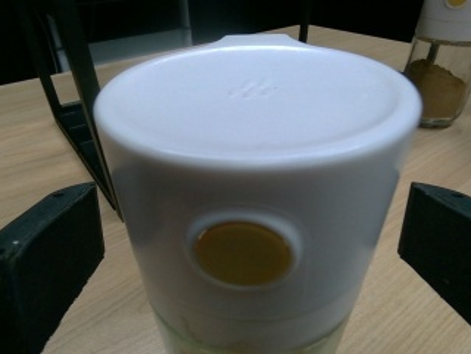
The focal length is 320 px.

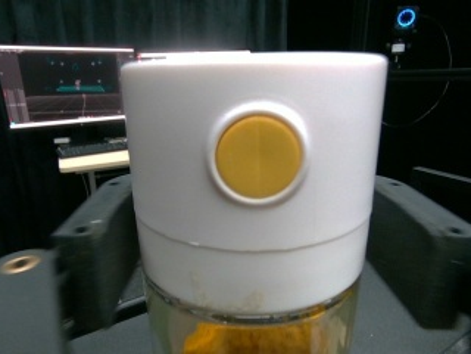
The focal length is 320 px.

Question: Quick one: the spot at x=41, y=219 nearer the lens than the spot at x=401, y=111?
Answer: no

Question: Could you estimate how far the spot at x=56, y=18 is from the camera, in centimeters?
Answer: roughly 139.9 centimeters

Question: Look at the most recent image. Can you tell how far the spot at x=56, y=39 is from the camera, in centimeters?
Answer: roughly 142.1 centimeters

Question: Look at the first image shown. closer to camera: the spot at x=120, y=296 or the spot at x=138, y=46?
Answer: the spot at x=120, y=296

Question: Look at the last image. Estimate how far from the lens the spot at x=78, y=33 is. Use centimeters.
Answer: roughly 146.5 centimeters

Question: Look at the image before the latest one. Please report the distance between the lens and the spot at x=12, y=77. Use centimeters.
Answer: roughly 154.8 centimeters

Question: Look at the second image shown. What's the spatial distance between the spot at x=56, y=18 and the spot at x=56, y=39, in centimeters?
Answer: roughly 8.8 centimeters

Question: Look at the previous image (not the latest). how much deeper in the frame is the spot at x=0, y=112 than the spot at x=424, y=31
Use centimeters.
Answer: roughly 9.8 centimeters

